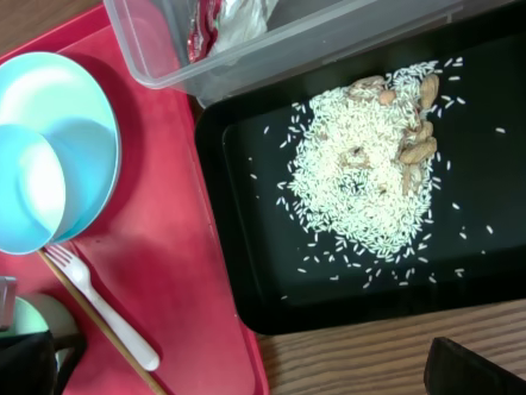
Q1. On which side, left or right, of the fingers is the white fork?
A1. left

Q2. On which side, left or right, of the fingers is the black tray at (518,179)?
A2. right

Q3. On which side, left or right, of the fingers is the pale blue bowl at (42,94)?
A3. left

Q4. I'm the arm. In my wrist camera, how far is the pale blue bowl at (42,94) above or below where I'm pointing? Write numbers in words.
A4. up by two centimetres

